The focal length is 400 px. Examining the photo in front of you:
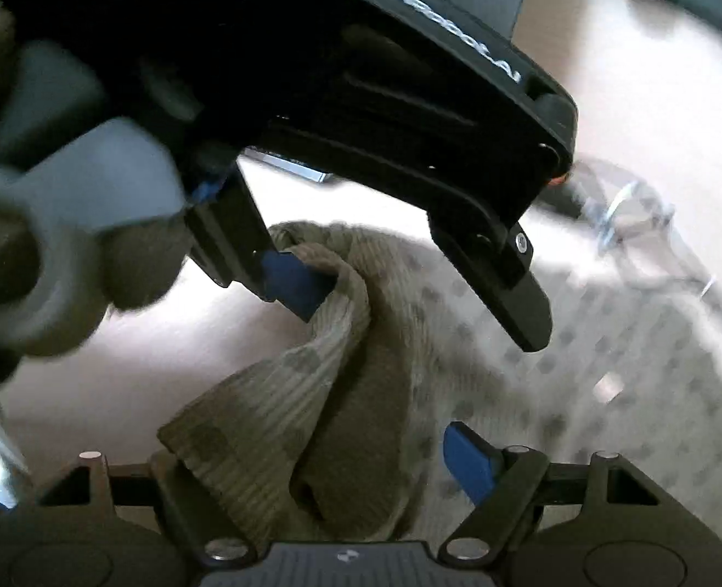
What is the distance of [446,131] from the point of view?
73 millimetres

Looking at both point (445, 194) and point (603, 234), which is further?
point (603, 234)

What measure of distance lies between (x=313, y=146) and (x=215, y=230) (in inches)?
2.85

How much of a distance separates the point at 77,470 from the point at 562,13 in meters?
0.561

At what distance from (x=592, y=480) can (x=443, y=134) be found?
0.256 ft

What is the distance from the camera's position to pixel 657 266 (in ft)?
1.322

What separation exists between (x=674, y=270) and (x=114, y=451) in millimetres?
554

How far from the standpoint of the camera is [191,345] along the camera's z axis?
0.211 m

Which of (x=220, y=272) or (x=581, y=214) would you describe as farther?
(x=581, y=214)

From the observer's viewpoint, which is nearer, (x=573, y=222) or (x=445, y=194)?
(x=445, y=194)

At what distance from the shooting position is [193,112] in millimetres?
73

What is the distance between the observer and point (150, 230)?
7.2cm

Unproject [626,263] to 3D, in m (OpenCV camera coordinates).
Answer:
(0.300, -0.040, 0.390)

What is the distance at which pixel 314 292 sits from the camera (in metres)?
0.166

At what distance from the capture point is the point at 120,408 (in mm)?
172

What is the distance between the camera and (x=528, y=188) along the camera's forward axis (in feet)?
0.251

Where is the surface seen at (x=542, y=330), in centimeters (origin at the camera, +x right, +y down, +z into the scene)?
(5.3, 1.0, 11.1)

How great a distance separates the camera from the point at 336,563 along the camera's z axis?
0.049 meters

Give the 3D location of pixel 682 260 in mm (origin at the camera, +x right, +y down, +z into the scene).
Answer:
(388, -51, 378)

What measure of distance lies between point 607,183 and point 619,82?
0.127 meters

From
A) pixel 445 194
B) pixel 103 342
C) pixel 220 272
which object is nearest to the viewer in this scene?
pixel 445 194

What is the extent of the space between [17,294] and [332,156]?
6.5cm

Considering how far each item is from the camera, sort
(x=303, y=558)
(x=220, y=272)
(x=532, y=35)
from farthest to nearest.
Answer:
(x=532, y=35) → (x=220, y=272) → (x=303, y=558)
